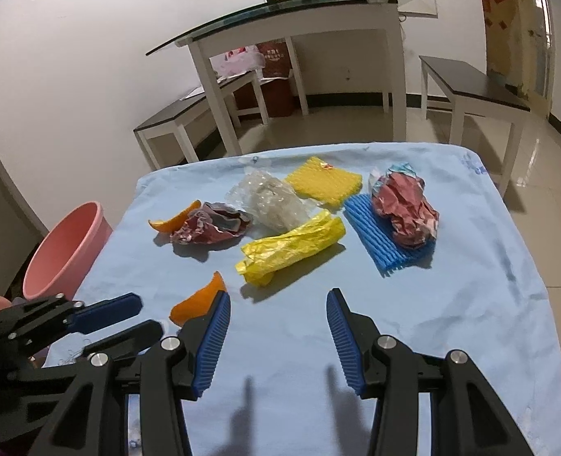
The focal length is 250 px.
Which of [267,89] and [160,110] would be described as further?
[267,89]

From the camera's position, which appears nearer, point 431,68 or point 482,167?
point 482,167

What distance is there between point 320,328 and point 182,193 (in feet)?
0.911

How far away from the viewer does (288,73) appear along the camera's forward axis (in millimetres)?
1535

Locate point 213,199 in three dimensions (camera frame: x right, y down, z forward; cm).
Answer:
(-8.8, -3.8, 32.3)

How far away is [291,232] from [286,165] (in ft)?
0.460

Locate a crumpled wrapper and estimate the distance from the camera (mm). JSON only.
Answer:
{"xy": [213, 227], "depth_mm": 248}

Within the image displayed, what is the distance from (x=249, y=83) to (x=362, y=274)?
1793 millimetres

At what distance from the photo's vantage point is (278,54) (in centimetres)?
143.6

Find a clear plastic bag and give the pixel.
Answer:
(270, 201)

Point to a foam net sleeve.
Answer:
[323, 182]

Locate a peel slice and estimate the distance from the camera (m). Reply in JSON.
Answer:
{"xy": [174, 219], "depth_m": 0.272}

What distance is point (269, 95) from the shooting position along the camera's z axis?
1.655 m

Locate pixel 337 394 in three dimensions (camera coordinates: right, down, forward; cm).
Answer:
(3.6, 10.6, 13.1)

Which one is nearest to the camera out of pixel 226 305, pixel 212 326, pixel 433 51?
pixel 212 326

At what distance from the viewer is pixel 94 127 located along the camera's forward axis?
0.827 metres

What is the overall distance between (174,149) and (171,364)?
1484mm

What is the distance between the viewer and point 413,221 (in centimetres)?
17.9

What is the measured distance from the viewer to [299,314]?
7.25 inches

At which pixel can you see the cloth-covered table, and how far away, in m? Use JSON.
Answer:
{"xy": [486, 323], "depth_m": 0.128}

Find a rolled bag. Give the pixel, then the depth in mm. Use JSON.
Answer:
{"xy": [290, 248], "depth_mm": 200}

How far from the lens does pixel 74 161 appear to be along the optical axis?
2.512 ft

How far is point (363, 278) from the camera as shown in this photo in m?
0.192
